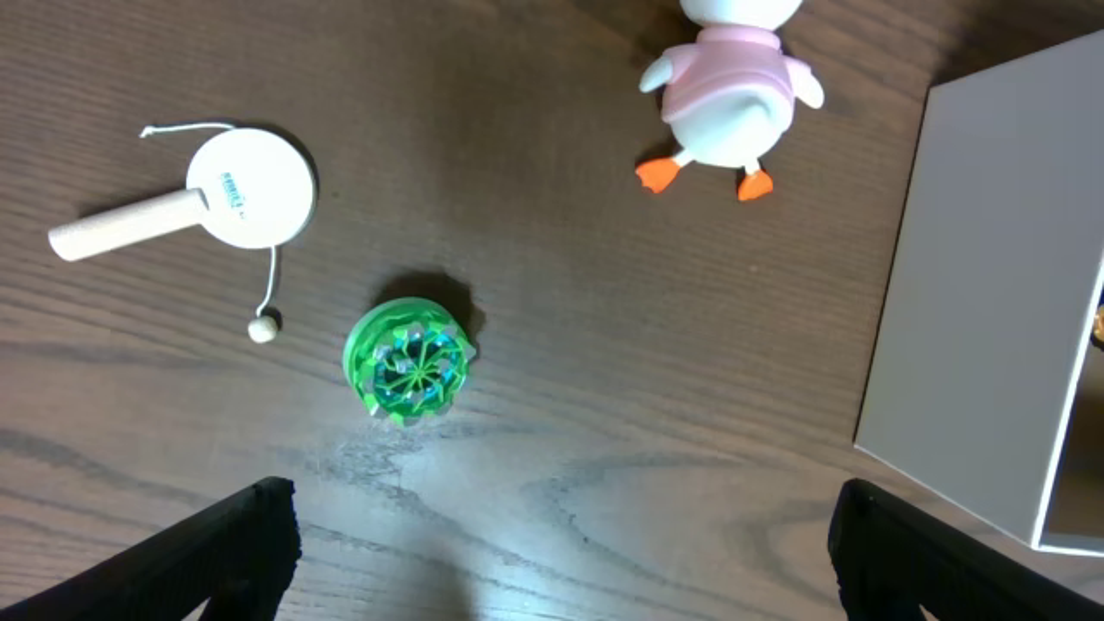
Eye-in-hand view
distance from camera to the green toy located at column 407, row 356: 9.0 inches.
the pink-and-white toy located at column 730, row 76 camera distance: 8.6 inches.
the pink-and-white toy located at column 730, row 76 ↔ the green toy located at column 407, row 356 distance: 6.7 inches.
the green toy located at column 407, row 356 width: 2.1 inches.
